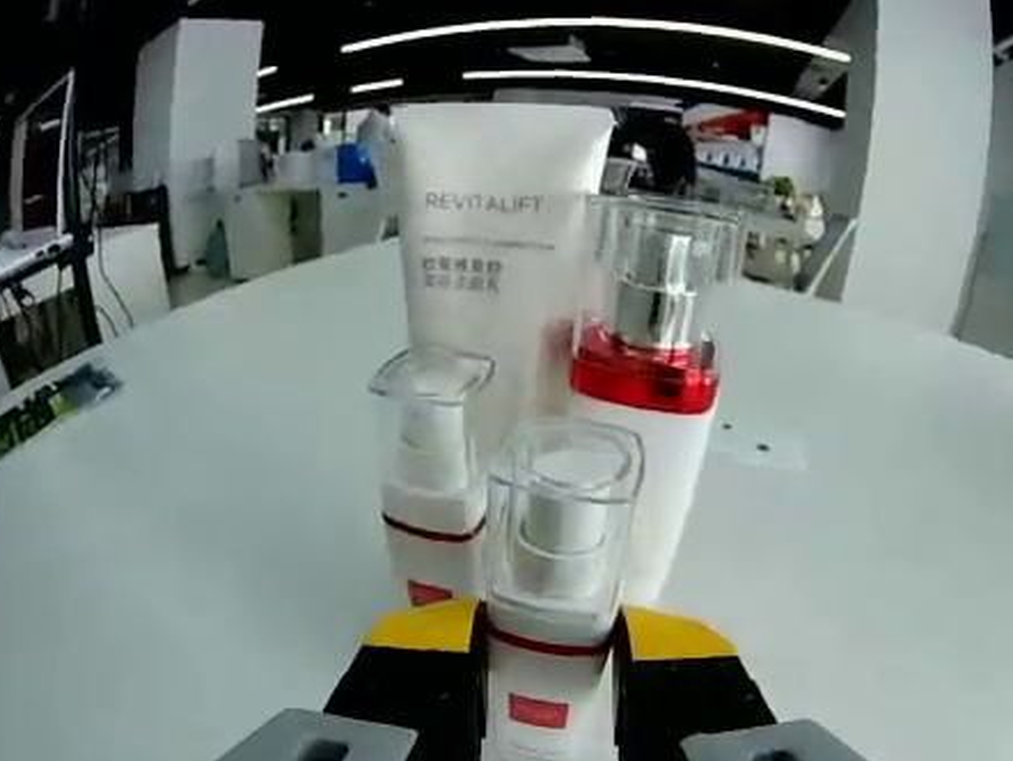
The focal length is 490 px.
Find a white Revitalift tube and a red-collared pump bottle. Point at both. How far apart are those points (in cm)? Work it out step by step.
White Revitalift tube: at (496, 177), depth ≈ 11.5 cm
Red-collared pump bottle: at (663, 255), depth ≈ 10.9 cm
Gap across the image ≈ 4.6 cm
Depth gap = 11.5 − 10.9 = 0.6 cm
Straight-line distance = √(gap across the image² + depth gap²) = √(4.6² + 0.6²) = 4.6 cm
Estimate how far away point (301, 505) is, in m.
0.234
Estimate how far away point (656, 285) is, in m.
0.111
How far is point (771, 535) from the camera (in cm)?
23.9
